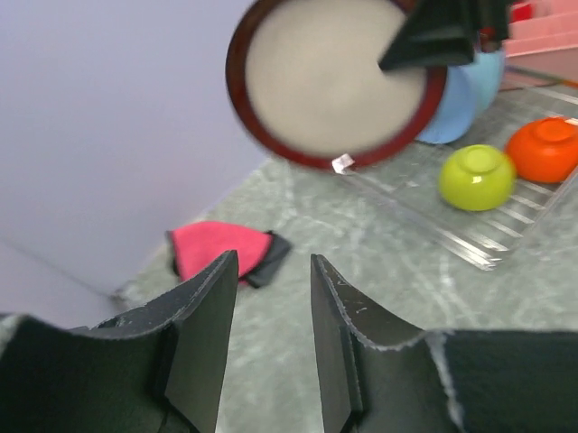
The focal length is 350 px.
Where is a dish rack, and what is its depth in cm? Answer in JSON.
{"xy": [484, 238], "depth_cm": 54.0}
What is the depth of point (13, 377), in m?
0.034
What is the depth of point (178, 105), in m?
0.598
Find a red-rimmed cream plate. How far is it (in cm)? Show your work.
Pixel: (312, 94)
Edges: (228, 84), (443, 84)
Apparent size = 443 - 228 = 215 px
Real size ~ 19.4 cm
Depth = focal length * real size / apparent size = 350 * 19.4 / 215 = 31.6 cm
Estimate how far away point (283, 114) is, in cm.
34.8
